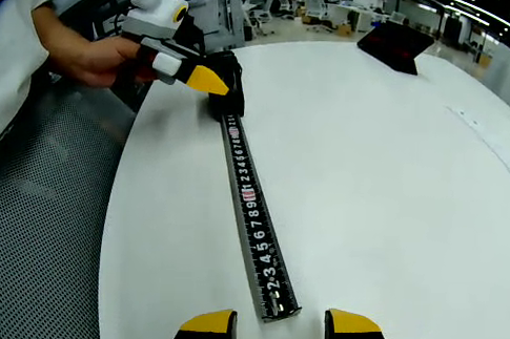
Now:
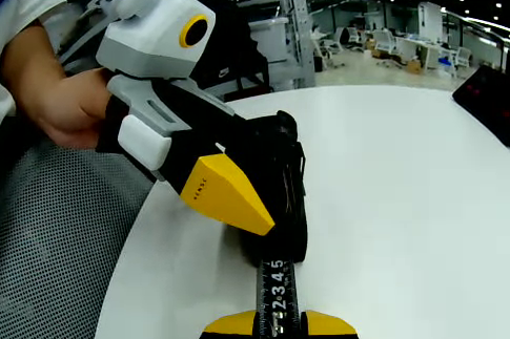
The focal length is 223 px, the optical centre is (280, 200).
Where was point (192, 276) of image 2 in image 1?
[182, 139]
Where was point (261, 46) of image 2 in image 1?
[197, 21]
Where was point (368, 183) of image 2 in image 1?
[282, 87]
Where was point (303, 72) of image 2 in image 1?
[234, 40]
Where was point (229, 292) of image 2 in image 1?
[207, 137]
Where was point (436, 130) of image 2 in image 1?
[336, 62]
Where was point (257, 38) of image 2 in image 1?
[193, 13]
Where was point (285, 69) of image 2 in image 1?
[217, 39]
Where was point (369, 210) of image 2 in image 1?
[283, 97]
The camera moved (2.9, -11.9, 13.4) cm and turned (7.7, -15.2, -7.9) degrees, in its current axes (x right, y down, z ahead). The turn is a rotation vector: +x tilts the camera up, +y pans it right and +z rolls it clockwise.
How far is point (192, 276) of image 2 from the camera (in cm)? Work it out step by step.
In image 1: (182, 139)
Lens distortion: too large to triangulate
Depth by eye ≈ 16.9 cm
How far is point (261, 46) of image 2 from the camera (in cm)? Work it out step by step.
In image 1: (197, 21)
Lens distortion: too large to triangulate
Depth by eye ≈ 96.7 cm
